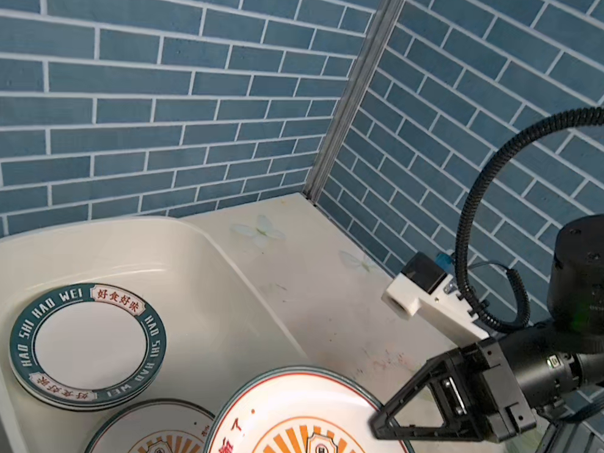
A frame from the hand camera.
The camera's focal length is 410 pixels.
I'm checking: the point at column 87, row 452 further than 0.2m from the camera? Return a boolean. True
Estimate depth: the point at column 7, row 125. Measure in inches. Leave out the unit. 20.5
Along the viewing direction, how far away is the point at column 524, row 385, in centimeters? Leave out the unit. 29.4
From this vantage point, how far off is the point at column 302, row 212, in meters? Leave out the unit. 0.985
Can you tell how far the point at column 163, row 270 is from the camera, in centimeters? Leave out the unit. 64.1
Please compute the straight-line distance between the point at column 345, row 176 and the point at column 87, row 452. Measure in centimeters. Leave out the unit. 81.4
